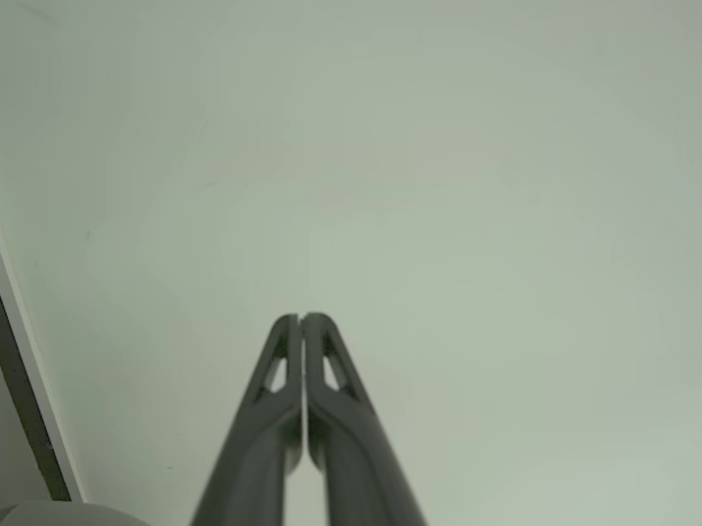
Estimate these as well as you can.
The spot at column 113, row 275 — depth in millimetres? 675 mm.
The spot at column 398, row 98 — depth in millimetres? 611 mm.
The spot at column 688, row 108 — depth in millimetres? 648 mm.
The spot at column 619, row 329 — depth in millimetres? 783 mm.
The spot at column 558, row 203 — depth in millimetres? 689 mm.
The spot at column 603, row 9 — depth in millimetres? 592 mm.
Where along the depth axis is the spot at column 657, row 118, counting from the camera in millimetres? 650 mm.
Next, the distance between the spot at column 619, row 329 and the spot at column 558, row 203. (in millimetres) 246 mm.
